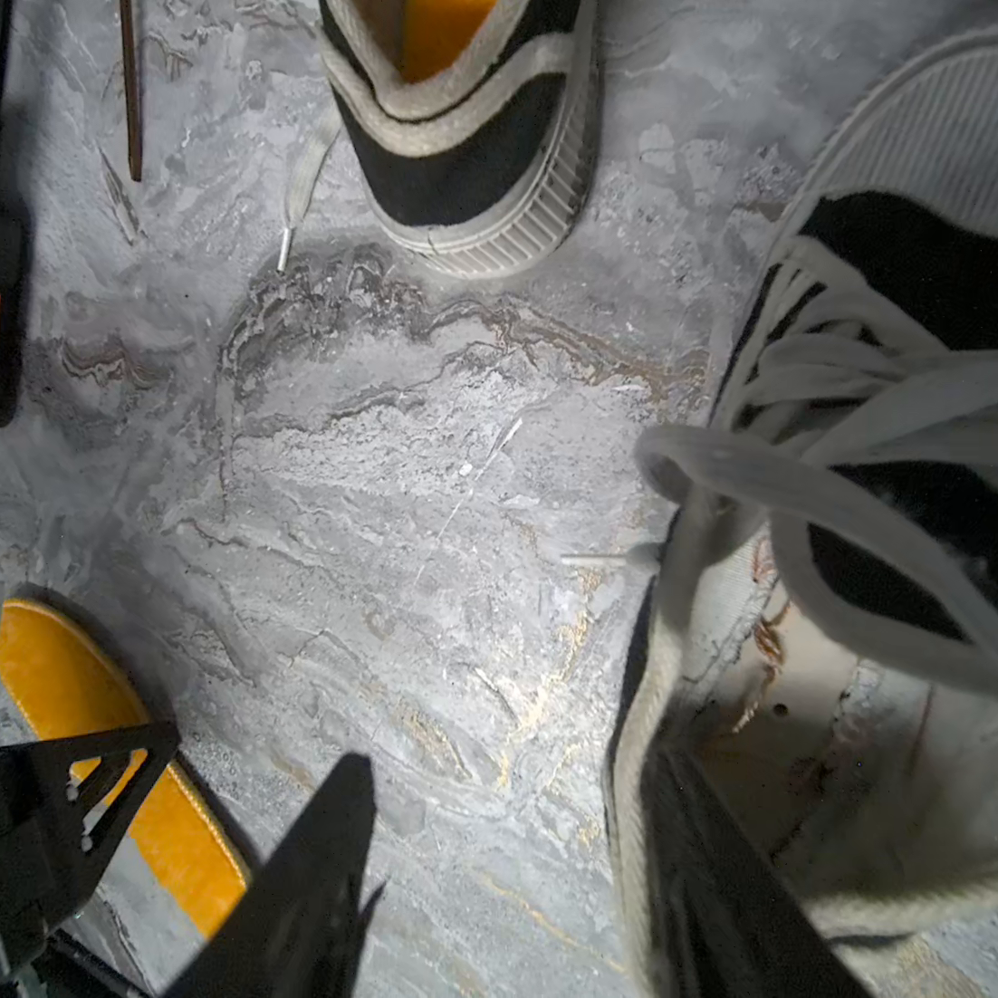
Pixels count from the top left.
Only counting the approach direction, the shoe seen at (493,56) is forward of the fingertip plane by 10.7 centimeters.
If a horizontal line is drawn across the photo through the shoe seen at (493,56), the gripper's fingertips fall below it.
